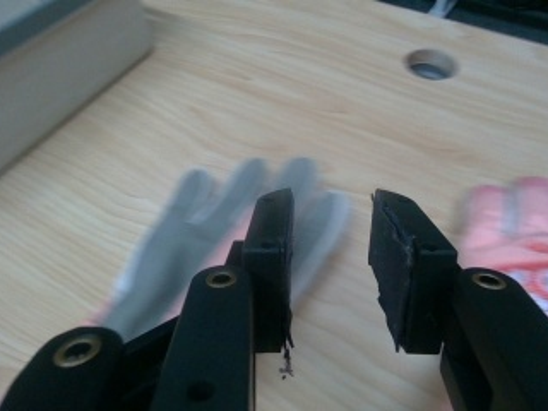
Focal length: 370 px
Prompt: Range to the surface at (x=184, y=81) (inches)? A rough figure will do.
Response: 14 in.

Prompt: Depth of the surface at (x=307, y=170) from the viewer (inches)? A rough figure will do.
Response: 9 in.

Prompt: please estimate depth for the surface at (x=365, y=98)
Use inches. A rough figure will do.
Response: 13 in.

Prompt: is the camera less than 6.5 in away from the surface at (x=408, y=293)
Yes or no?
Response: Yes.

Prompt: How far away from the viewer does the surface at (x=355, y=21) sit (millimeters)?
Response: 396 mm.

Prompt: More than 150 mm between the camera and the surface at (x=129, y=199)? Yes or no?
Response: Yes.

